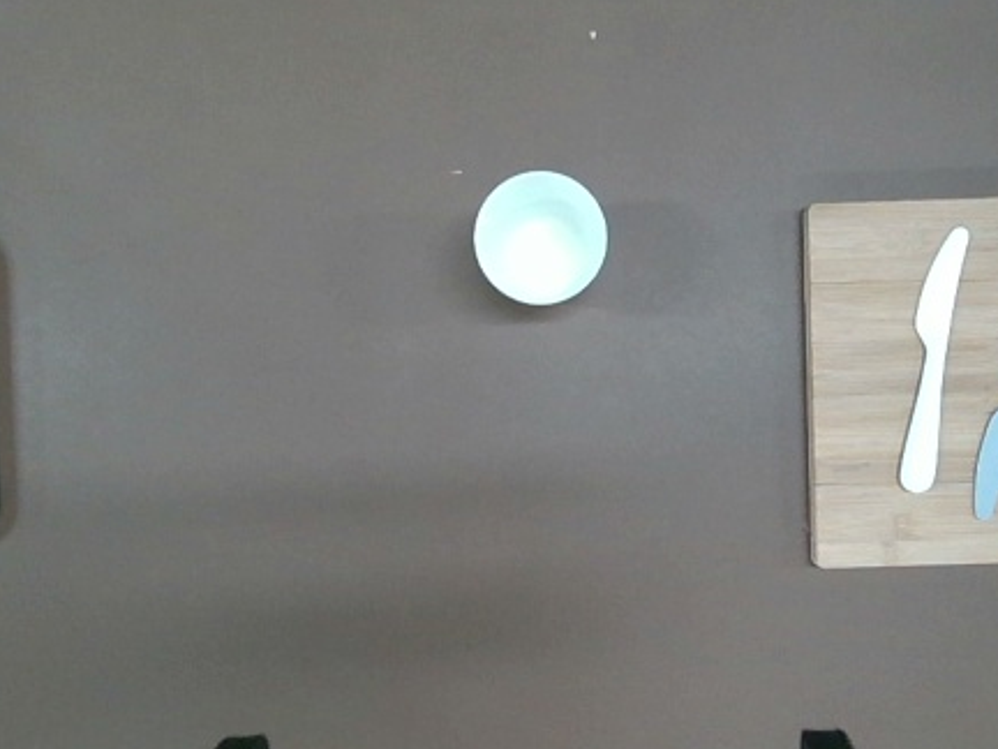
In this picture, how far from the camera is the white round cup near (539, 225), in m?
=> 0.544 metres.
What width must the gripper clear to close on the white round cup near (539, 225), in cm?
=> 7.7 centimetres.
